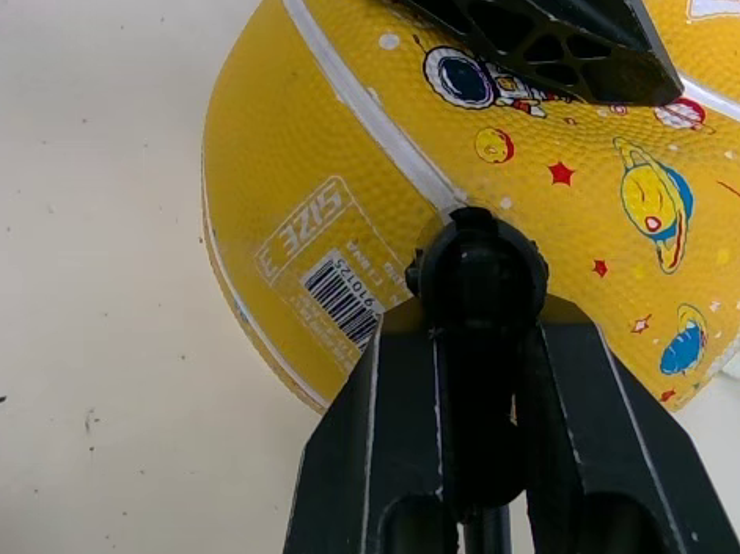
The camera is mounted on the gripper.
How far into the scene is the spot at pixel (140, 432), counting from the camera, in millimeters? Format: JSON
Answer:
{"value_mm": 201}
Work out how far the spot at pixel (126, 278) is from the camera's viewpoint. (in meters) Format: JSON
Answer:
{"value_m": 0.222}
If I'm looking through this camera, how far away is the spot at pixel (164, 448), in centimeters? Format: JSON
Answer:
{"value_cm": 20.1}
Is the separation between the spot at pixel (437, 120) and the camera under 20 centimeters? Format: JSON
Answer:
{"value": true}
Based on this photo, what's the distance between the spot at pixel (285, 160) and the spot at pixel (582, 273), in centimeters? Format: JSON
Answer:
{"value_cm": 6.1}
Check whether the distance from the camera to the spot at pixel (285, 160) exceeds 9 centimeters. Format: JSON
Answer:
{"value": true}
